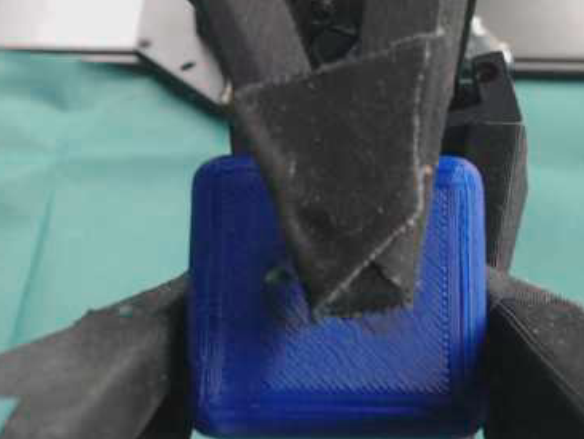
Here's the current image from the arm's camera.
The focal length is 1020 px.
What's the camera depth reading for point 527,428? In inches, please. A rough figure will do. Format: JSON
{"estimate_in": 5}
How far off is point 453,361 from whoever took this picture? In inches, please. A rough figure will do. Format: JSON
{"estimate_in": 6}
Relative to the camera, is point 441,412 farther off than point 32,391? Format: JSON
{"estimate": true}
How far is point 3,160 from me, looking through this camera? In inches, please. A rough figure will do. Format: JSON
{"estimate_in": 25}
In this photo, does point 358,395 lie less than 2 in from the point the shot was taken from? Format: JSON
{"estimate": false}
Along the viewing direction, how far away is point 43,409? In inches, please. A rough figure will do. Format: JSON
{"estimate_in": 4}
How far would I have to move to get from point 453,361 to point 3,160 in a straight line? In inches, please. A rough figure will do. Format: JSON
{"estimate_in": 20}
